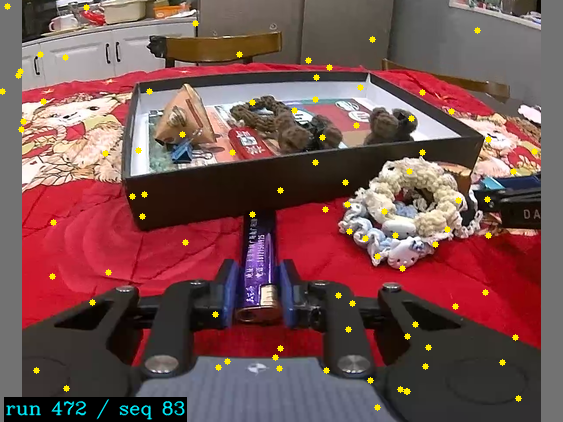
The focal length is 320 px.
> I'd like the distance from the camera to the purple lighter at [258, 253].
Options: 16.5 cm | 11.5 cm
16.5 cm
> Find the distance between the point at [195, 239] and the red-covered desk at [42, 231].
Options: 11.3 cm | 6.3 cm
11.3 cm
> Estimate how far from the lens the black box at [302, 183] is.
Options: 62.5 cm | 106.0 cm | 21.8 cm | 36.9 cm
21.8 cm
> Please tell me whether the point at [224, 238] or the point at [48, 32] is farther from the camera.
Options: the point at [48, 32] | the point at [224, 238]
the point at [48, 32]
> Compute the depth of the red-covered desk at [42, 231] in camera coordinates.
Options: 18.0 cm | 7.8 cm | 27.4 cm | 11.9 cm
18.0 cm
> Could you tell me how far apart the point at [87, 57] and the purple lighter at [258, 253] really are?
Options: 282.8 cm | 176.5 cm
176.5 cm
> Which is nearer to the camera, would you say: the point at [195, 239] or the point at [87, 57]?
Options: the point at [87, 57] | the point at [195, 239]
the point at [195, 239]
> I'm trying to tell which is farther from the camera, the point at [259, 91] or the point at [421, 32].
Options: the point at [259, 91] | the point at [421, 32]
the point at [421, 32]
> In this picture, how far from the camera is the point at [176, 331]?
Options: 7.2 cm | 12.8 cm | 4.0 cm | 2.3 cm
7.2 cm
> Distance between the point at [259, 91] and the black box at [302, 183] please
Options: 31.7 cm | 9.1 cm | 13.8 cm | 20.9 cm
20.9 cm
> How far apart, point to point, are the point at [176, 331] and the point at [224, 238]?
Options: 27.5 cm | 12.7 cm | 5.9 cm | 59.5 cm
12.7 cm
